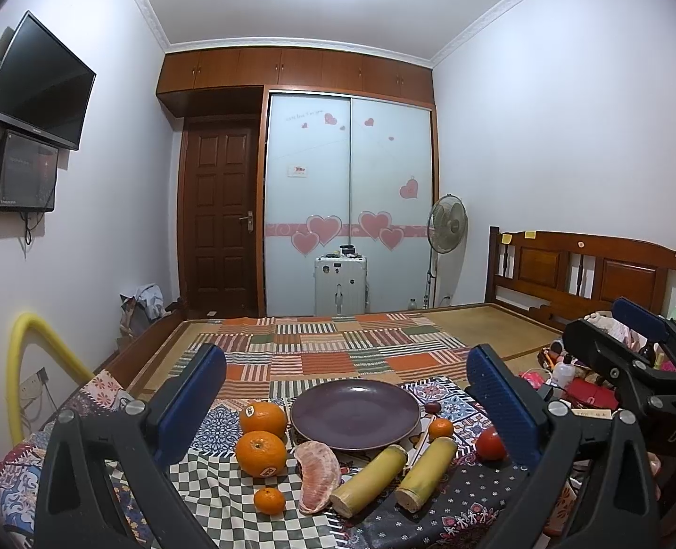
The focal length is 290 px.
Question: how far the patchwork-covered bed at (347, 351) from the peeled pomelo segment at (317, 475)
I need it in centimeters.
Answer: approximately 85.5 centimeters

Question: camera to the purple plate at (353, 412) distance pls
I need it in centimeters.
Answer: approximately 42.5 centimeters

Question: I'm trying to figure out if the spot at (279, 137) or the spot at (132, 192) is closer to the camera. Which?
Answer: the spot at (132, 192)

